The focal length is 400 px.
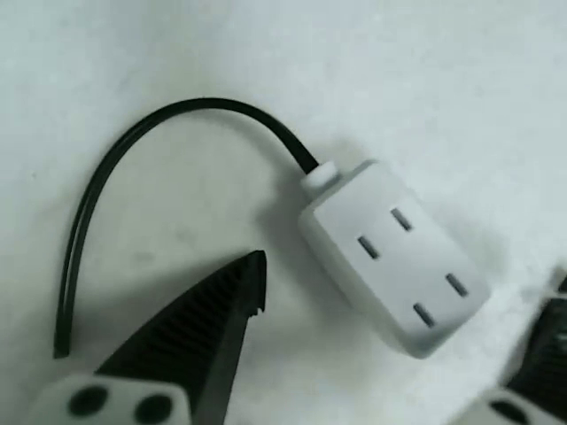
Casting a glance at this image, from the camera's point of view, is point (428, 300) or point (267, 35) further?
point (267, 35)

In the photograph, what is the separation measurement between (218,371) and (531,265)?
10.0 centimetres

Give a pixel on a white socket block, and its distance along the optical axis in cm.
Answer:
(395, 257), 10.2 cm

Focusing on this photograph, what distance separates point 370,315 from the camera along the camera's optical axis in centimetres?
11.2

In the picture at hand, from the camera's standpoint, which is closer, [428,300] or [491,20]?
[428,300]

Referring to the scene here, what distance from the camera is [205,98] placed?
12.8cm

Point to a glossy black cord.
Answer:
(118, 150)

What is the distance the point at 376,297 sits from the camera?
0.330 feet

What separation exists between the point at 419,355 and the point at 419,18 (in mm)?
107

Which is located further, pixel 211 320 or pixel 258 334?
pixel 258 334

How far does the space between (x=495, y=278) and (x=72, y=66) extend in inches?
5.85

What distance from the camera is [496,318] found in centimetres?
12.3

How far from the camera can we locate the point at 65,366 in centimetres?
11.7

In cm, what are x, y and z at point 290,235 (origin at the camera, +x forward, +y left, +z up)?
(12.4, -0.4, -0.9)

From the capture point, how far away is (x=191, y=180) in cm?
12.5

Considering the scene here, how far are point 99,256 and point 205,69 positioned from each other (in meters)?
0.07

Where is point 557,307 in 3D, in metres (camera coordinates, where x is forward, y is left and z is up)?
(0.122, -0.084, -0.030)

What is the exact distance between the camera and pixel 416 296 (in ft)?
0.33

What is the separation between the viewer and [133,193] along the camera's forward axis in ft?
0.41
